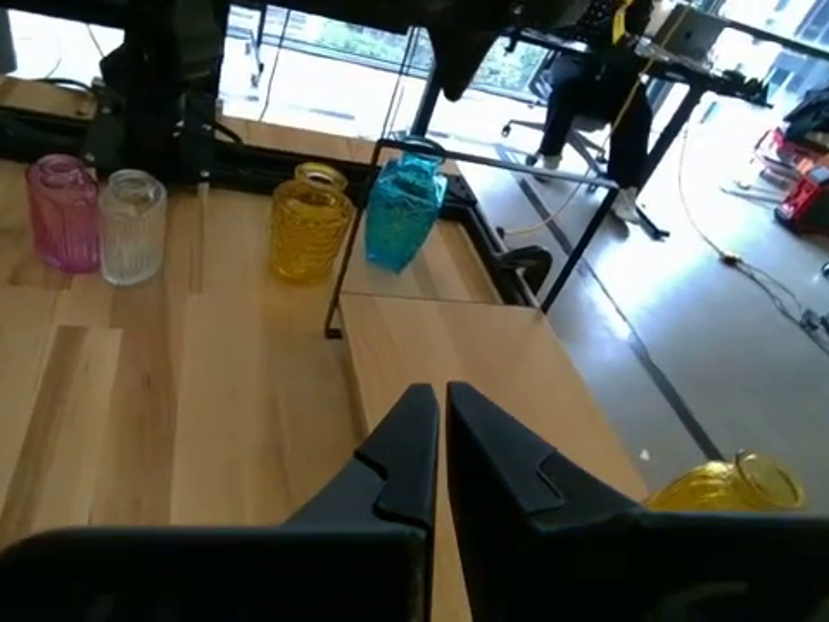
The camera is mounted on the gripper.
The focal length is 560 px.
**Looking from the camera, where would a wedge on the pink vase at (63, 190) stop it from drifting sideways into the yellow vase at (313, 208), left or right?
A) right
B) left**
A

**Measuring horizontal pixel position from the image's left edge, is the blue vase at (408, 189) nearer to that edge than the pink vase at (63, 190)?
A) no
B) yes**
A

